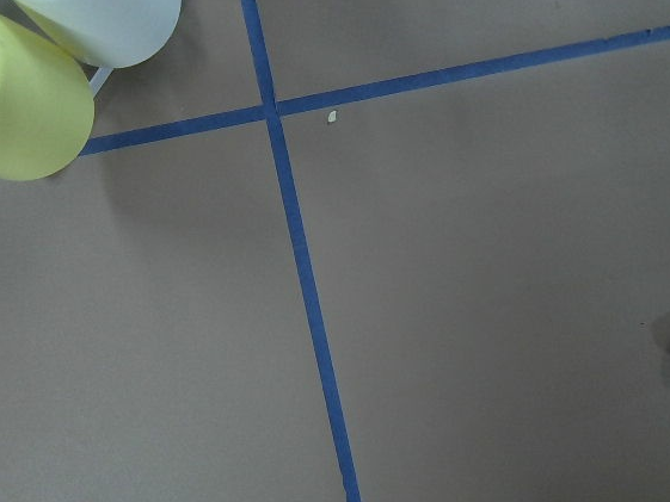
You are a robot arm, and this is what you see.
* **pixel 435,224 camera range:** 0.38 m
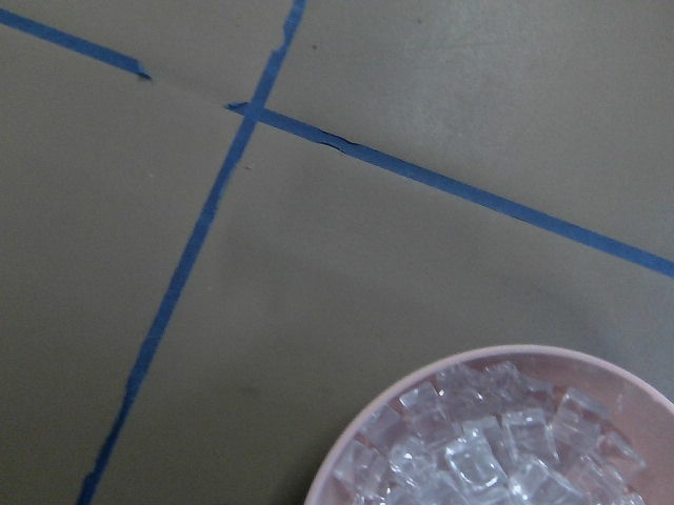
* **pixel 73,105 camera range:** 0.33 m
